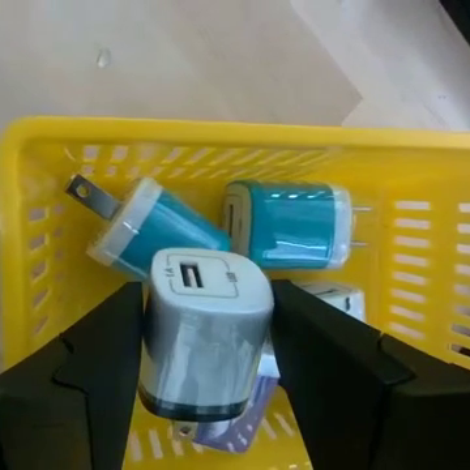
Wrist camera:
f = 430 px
The yellow tray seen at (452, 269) is how far from the camera? Reply in plain English. The yellow tray sits about 0.153 m away.
Which side of the fingers is the yellow tray on, and how far over? Reply in plain English. Around 0.090 m right.
